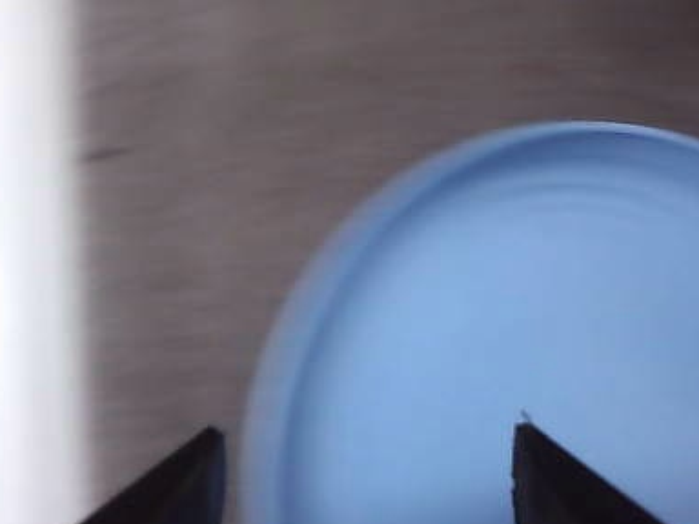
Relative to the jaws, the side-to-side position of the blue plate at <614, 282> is 7.7 centimeters right.
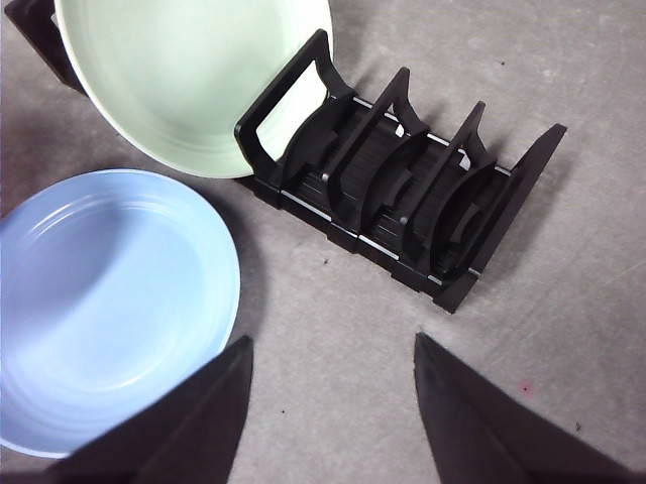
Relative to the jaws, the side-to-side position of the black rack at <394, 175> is 4.7 centimeters right.
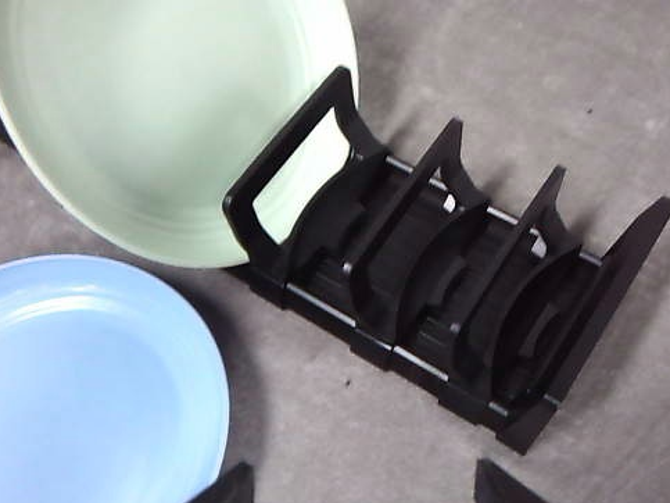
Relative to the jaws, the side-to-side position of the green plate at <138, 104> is 11.1 centimeters left.
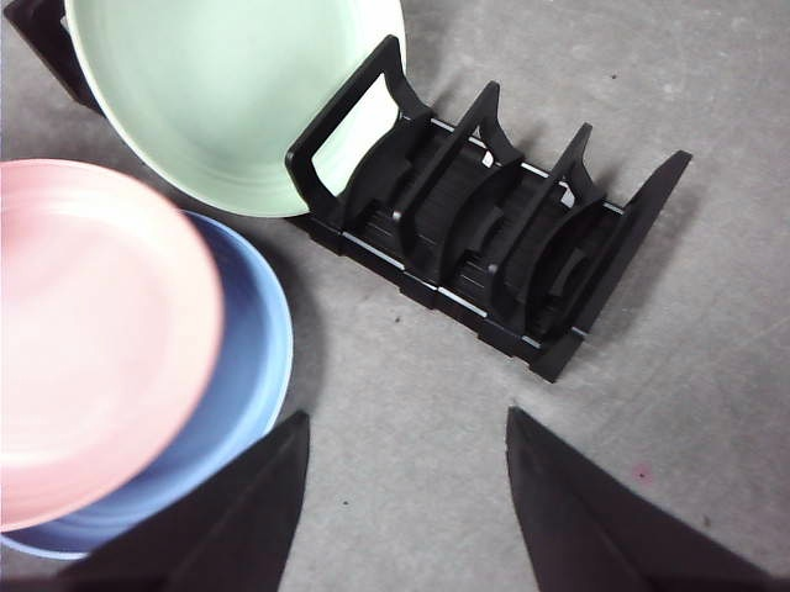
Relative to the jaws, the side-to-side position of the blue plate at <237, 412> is 9.5 centimeters left.
